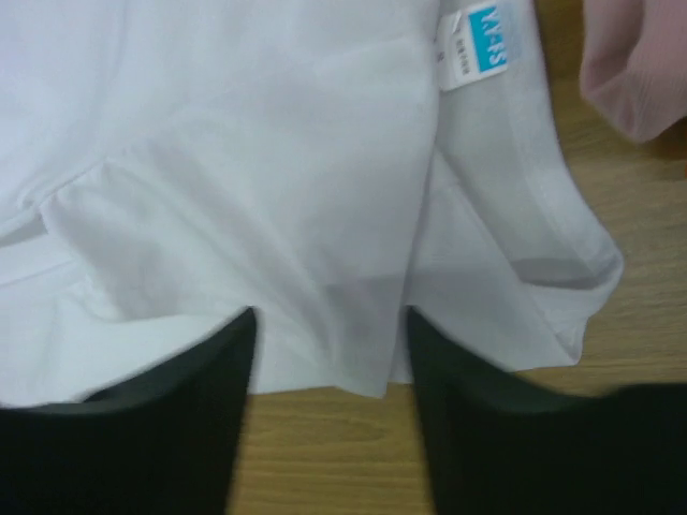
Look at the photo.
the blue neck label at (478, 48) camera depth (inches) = 6
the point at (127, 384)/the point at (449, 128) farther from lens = point at (449, 128)
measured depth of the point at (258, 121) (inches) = 7
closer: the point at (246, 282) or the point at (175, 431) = point at (175, 431)
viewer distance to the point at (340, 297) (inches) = 8
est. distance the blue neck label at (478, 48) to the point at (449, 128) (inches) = 1
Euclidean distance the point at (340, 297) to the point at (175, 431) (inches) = 5
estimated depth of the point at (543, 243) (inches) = 6
